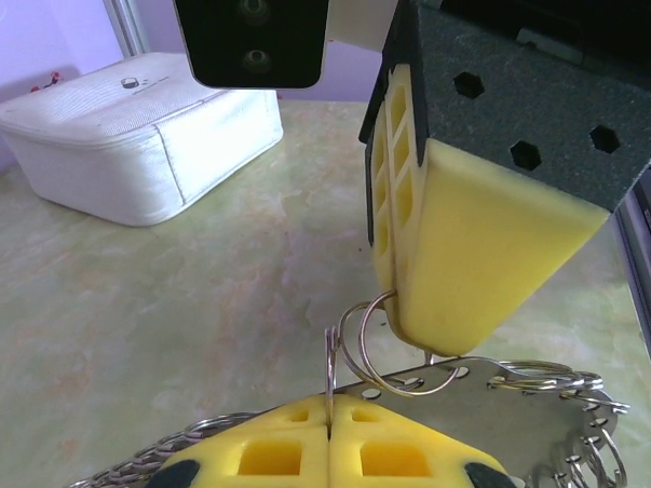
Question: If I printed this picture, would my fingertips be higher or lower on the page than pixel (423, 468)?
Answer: higher

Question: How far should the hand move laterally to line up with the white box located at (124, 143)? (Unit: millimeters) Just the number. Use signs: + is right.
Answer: -179

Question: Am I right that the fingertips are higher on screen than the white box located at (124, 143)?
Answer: no

